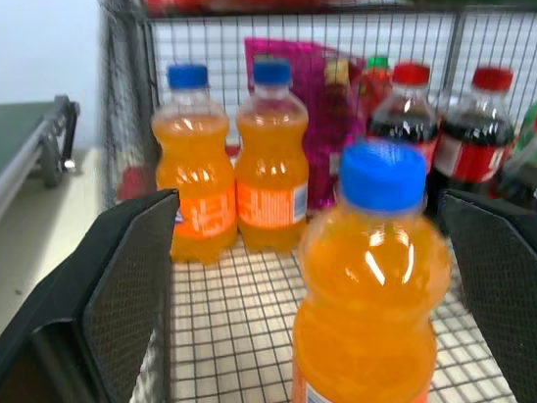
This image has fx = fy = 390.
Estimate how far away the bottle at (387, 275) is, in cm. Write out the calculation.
Actual size ≈ 5.0 cm
Endpoints: (302, 269), (449, 280)
Size in pixels = √((449 - 302)² + (280 - 269)²) = 147 px
Distance from the camera = focal length · actual size / size in pixels = 390 · 5.0 / 147 = 13.3 cm
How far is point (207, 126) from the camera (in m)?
0.293
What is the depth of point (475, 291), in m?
0.086
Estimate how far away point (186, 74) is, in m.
0.279
